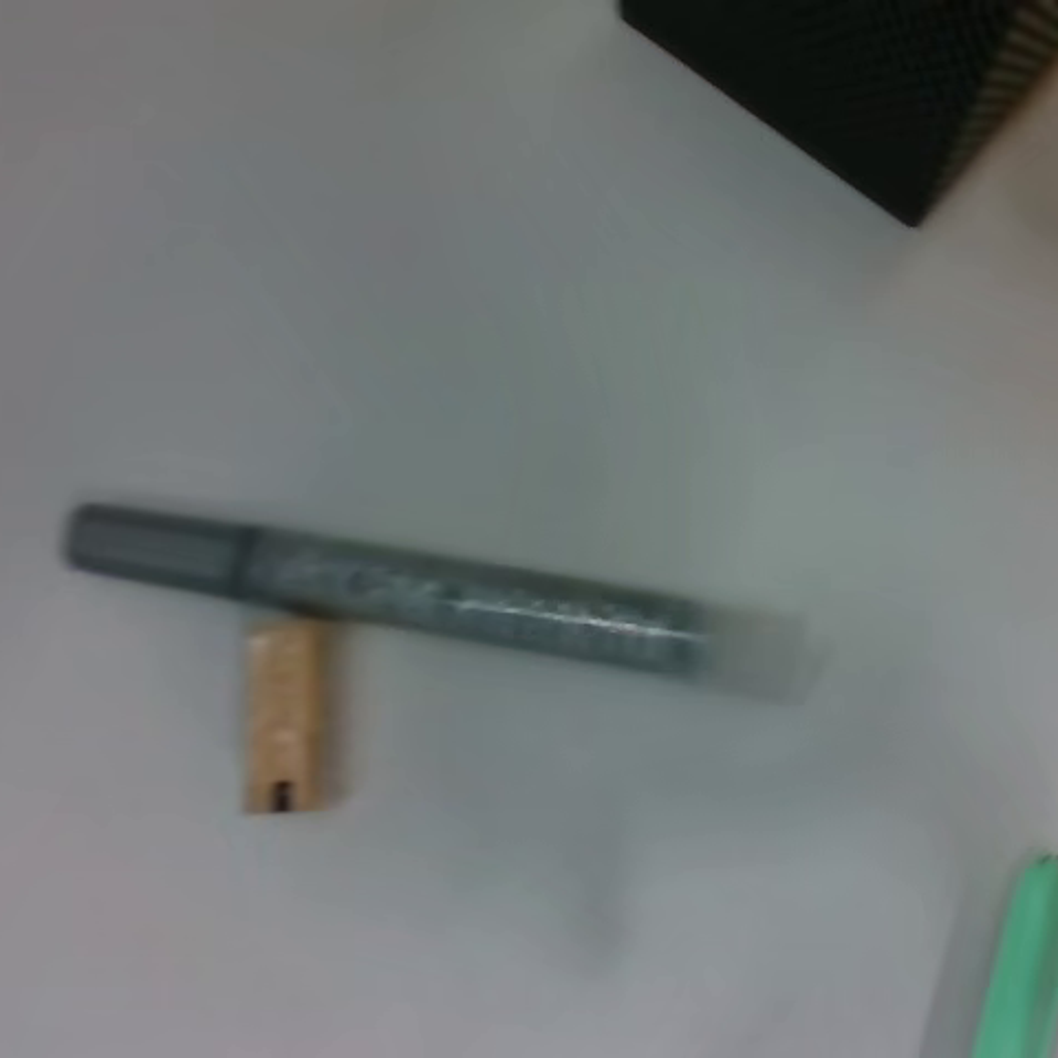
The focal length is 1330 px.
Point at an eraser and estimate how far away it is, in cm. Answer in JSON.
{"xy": [287, 715], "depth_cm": 22.1}
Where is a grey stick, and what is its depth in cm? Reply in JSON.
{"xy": [441, 602], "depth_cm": 23.1}
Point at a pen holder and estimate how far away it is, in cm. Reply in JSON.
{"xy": [880, 67], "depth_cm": 20.6}
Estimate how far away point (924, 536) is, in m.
0.240
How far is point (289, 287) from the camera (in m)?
0.252
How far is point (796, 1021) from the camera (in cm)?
23.0
